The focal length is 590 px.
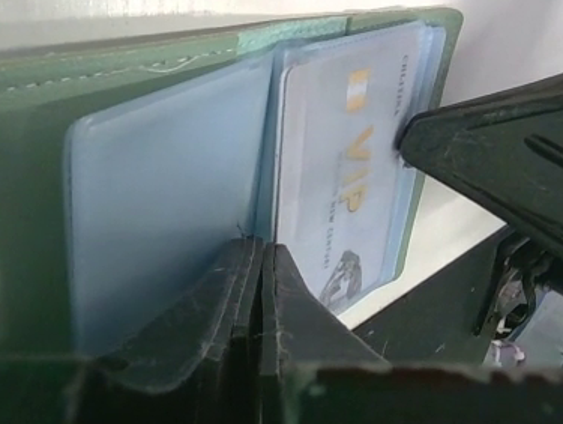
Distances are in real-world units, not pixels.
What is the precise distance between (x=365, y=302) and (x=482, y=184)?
8.7cm

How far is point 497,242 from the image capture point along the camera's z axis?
33.5 cm

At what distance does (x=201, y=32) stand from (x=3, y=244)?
5.6 centimetres

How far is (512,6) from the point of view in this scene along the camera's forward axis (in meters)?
0.213

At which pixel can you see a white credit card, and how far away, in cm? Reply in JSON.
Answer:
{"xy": [349, 149], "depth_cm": 16.3}

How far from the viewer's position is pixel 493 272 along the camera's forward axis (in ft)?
1.141

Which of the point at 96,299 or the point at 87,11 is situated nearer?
the point at 87,11

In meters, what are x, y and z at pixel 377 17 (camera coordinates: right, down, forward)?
(0.026, -0.052, 0.154)

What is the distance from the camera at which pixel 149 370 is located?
7.0 centimetres

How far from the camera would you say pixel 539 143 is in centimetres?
16.1

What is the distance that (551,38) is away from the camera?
252mm

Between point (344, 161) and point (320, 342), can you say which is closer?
point (320, 342)

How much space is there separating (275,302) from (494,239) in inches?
10.16

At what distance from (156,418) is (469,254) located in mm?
284

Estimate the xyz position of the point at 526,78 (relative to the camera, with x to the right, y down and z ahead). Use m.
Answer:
(0.106, -0.058, 0.252)

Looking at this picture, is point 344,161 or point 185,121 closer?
point 185,121

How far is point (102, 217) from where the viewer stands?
115 millimetres

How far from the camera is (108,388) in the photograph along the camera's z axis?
36 mm
